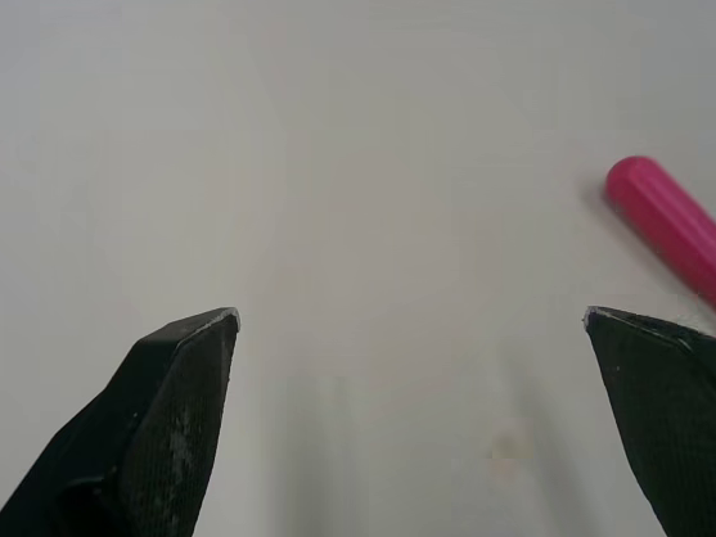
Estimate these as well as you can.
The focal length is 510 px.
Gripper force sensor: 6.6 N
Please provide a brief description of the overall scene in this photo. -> The photo shows a pale, mostly empty surface with faint shadows and a small brownish mark. Two black gripper fingers extend into view from the lower corners. A smooth, bright pink, rod-shaped object with a rounded end is partly visible at the right edge.
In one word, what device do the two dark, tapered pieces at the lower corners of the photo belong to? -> Gripper
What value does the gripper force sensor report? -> The gripper force sensor reports 6.6 N.
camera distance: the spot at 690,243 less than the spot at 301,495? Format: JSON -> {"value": false}
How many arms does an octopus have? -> Eight arms
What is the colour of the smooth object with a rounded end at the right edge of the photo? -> The object is bright pink.
